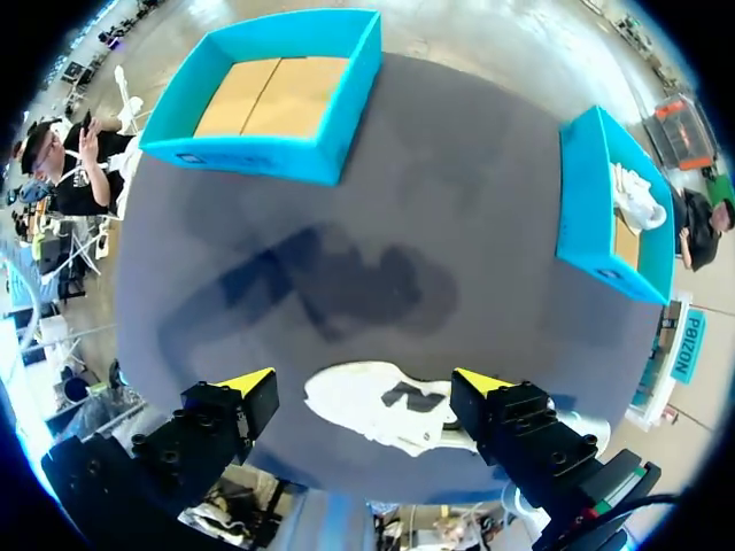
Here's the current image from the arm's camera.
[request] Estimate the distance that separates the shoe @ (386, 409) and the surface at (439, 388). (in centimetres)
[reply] Around 11.2 centimetres, point to point.
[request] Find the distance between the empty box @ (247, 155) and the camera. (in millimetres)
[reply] It's 268 millimetres away.
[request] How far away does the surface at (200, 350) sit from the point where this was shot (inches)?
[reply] About 15.6 inches.
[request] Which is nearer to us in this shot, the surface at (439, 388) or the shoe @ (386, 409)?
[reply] Closer: the shoe @ (386, 409)
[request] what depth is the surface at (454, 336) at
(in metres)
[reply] Somewhere near 0.367 metres.
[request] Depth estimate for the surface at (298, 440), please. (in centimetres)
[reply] It's 39.7 centimetres away.
